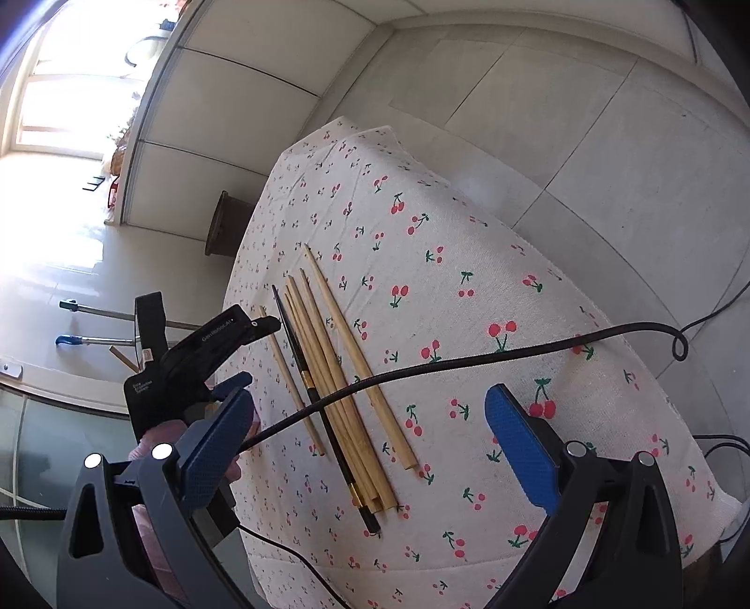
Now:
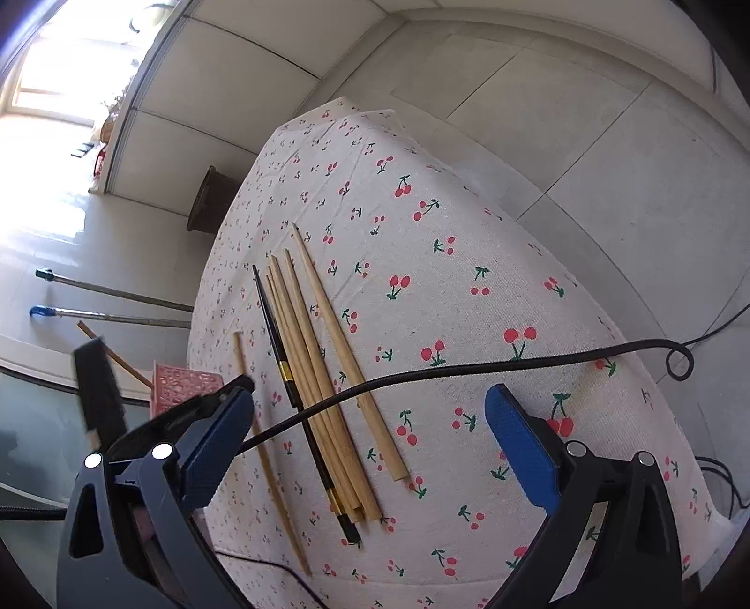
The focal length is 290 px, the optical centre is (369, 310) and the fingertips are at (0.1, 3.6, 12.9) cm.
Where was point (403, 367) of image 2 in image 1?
[405, 365]
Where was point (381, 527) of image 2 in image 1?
[397, 515]
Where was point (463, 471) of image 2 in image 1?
[464, 456]
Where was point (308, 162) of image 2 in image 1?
[314, 185]
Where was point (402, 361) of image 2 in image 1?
[406, 361]
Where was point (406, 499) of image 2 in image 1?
[417, 486]
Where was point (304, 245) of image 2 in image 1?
[317, 264]
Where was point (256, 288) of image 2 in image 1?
[277, 306]
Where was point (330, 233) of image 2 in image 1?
[339, 251]
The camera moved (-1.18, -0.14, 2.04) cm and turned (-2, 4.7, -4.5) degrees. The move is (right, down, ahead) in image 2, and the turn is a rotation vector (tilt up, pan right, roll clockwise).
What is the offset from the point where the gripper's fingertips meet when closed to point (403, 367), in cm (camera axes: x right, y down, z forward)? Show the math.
Match in image 1: (405, 365)
Lens distortion: small
Corrected for the turn = (405, 365) rotated by (2, -4.7, 4.5) degrees = (377, 356)
Shift in x = 377 - 403 = -26 px
Pixels from centre = 377 - 369 = 8 px
Depth = (focal length * move right - pixels from centre * move ahead) / shift = (290 * (-1.18) - 8 * 2.04) / (-26) = (-342.2 - 16.32) / (-26) = -358.52 / (-26) = 13.8 cm
Right of the camera = (x - centre x) * depth / focal length = (403 - 369) * 13.8 / 290 = 1.6 cm
Down from the camera = (y - centre y) * depth / focal length = (367 - 310) * 13.8 / 290 = 2.7 cm
From the fingertips = (right, down, depth) - fingertips = (1.6, 2.7, 13.8) - (0.1, 3.6, 12.9) = (1.5, -0.9, 0.9) cm
Would closing now pinch that exact spot? maybe
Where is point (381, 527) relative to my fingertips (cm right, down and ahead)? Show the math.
Match in image 1: (397, 515)
Lens distortion: too large to triangulate
Estimated depth: about 13.3 cm
Right of the camera: about 0.7 cm
Down from the camera: about 12.7 cm
From the fingertips = (right, down, depth) - fingertips = (0.7, 12.7, 13.3) - (0.1, 3.6, 12.9) = (0.6, 9.1, 0.4) cm
Would closing now pinch that exact spot? no
